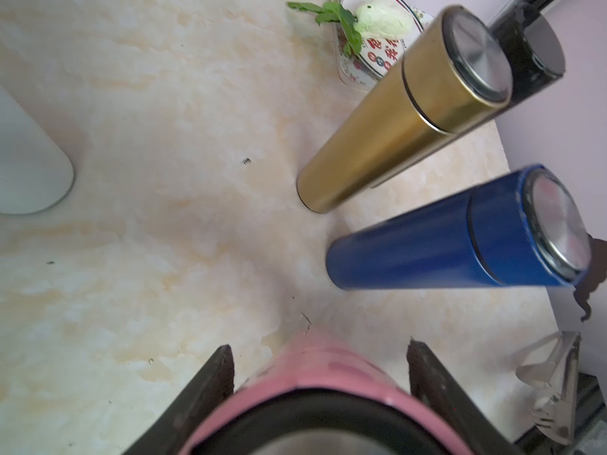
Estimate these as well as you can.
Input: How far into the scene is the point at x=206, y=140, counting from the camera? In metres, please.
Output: 0.291 metres
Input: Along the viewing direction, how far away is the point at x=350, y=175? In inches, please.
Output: 9.2 inches
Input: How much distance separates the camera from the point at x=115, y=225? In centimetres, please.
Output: 24.3 centimetres
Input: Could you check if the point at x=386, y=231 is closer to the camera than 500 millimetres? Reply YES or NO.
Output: YES
